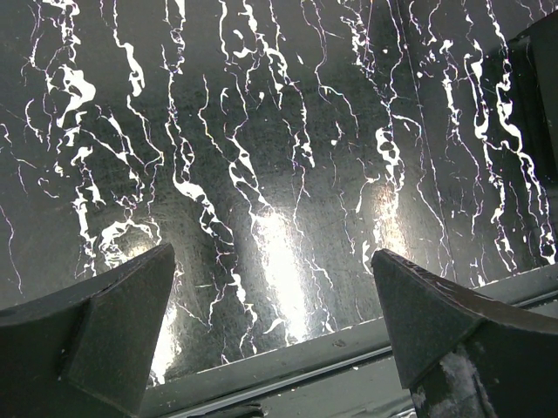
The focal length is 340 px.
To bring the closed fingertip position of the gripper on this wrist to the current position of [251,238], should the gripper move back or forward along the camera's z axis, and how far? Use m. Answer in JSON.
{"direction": "forward", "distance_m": 0.192}

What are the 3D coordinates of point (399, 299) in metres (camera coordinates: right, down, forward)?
(0.043, 0.031, 0.121)

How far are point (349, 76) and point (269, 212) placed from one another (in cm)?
17.5

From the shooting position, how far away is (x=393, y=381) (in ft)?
1.190

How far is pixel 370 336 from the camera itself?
14.40 inches

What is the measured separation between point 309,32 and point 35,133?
28.9 centimetres

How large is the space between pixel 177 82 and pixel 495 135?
372 millimetres

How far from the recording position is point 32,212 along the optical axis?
30.2 cm

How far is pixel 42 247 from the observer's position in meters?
0.303

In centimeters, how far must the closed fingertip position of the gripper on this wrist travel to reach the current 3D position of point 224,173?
20.6

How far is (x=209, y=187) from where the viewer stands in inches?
13.21

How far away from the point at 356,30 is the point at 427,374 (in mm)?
377

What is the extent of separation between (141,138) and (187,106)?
0.176ft

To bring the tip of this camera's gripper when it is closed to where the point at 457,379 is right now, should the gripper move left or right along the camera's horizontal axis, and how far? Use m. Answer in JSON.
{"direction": "right", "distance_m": 0.046}

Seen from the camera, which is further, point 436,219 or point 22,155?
point 436,219

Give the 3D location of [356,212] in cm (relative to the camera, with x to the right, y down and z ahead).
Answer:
(8.2, 0.0, 36.6)

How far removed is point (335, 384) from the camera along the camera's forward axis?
350 mm

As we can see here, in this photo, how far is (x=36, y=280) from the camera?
0.300 meters

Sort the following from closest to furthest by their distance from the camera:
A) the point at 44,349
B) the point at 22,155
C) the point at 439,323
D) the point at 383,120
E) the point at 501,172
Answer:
the point at 44,349 < the point at 439,323 < the point at 22,155 < the point at 383,120 < the point at 501,172

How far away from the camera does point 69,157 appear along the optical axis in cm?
31.0

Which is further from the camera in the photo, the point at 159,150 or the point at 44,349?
the point at 159,150

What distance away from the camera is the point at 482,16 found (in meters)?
0.413

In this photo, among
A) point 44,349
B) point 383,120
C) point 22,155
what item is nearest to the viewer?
point 44,349

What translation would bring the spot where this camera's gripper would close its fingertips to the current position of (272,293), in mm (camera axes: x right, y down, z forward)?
(-6, 62, 194)

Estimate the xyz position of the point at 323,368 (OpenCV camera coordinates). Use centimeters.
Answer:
(4.5, 16.4, 35.5)

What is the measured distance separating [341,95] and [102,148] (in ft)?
0.815

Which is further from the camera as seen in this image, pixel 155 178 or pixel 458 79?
pixel 458 79
